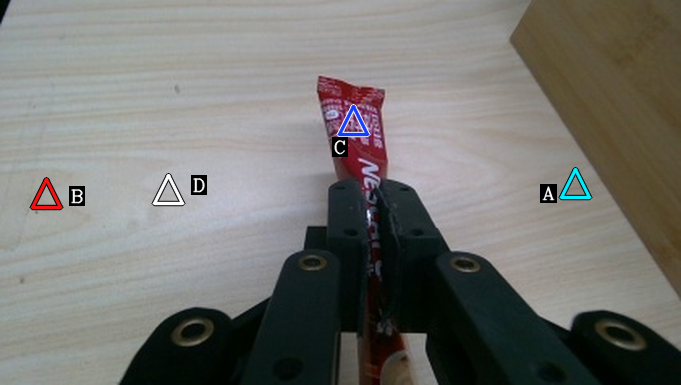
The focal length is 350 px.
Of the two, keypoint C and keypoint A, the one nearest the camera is keypoint C.
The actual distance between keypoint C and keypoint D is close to 3.5 in.
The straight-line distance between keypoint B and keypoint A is 9.0 in.
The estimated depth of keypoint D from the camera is 5.7 in.
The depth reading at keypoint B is 5.5 in.
